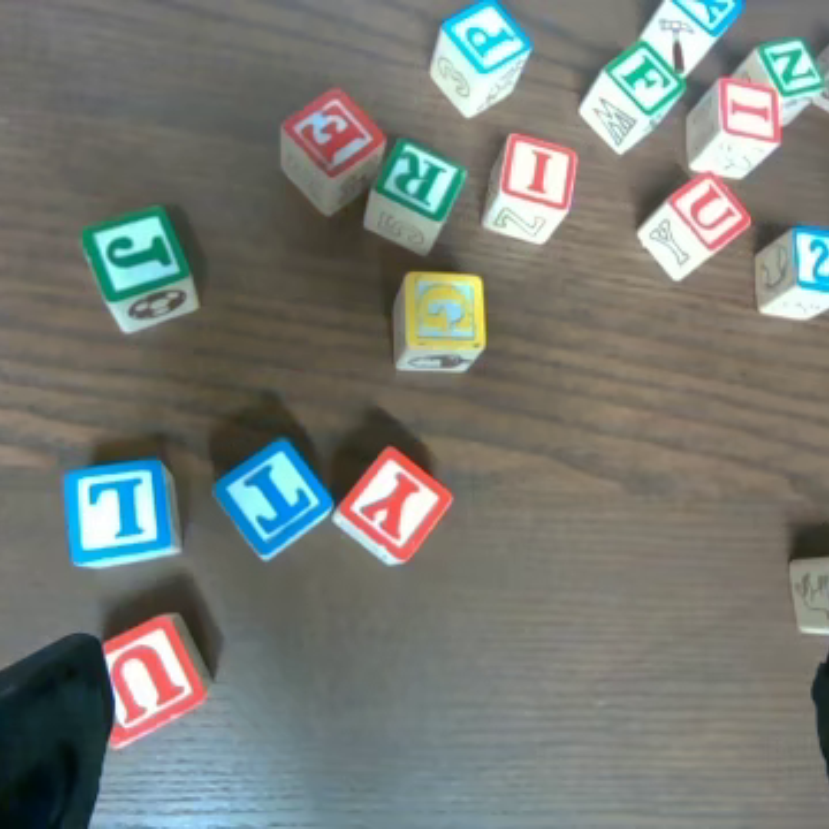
If this photo were mirrored horizontally, on which side of the gripper would the blue block at 275,498 appear, right or left?
1: left 2: right
2
Once the image is turned upside down by a half-turn rotation, is the yellow block at 438,295 on the left or right of the blue block at 275,498?
1: right 2: left
2
